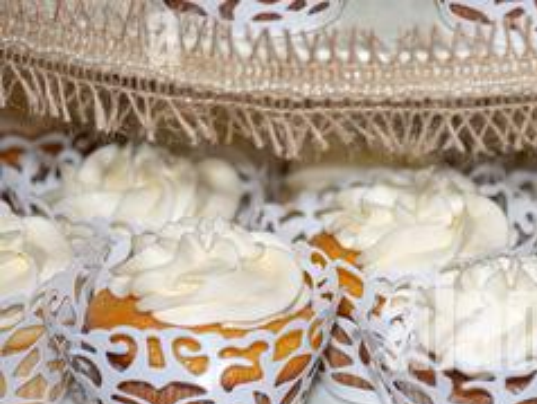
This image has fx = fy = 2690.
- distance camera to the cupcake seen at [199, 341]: 80.1 cm
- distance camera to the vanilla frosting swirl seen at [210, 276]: 80.6 cm
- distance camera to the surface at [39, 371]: 84.0 cm
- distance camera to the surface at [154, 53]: 77.2 cm
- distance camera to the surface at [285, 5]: 80.5 cm
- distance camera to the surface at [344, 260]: 84.7 cm
